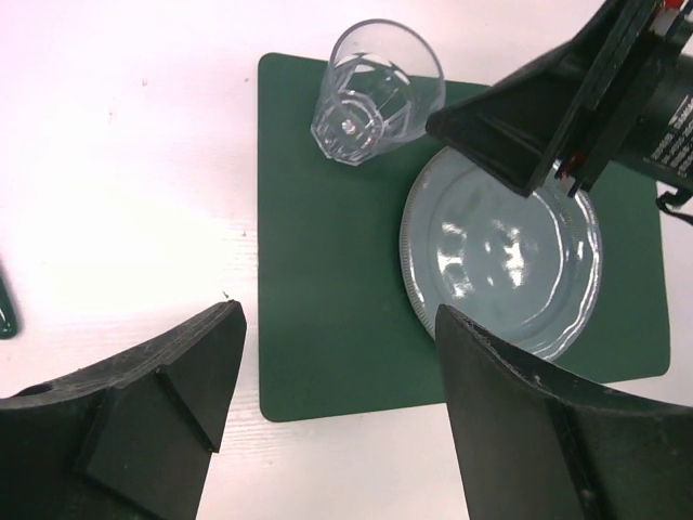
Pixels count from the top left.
Question: So is the plate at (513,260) left of the fingers, or right of them?
Answer: right

Question: Check which is nearer my gripper tips — the green handle or the dark green placemat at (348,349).
Answer: dark green placemat

Question: Along the approach vector, what's the offset from the TCP to the plate? In mm, please. No need to be exact.
Answer: 175

